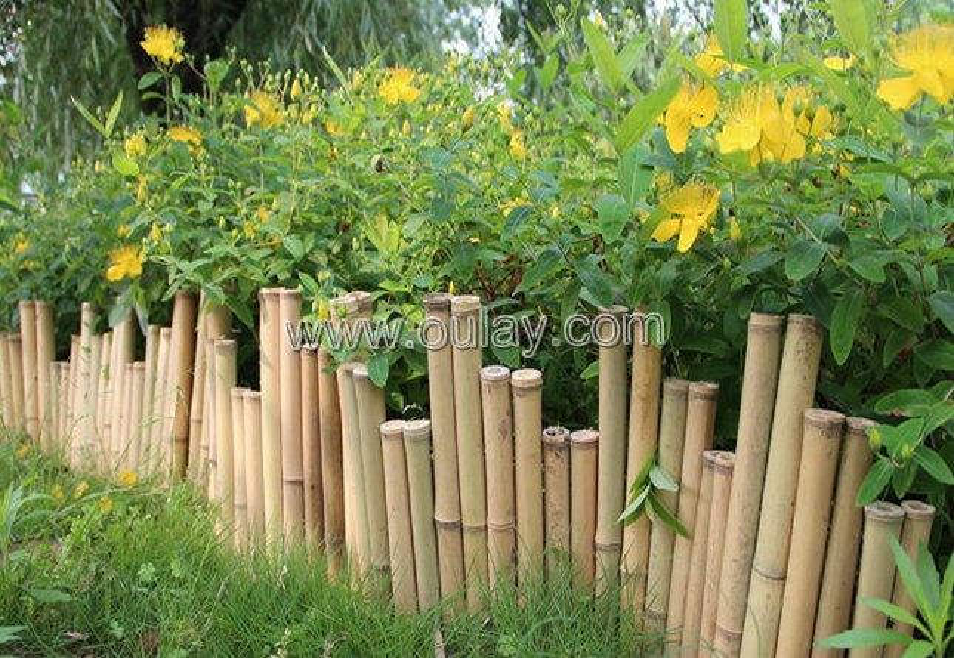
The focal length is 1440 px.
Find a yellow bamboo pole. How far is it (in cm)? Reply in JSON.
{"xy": [669, 499], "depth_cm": 118.8}
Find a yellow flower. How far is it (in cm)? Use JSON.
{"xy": [760, 127], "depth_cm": 99.1}
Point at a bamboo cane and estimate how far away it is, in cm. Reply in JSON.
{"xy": [472, 445], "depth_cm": 125.1}
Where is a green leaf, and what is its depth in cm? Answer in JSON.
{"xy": [846, 324], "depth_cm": 104.3}
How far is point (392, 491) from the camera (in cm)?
129.7
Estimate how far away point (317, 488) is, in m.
1.41
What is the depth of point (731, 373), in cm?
118.4
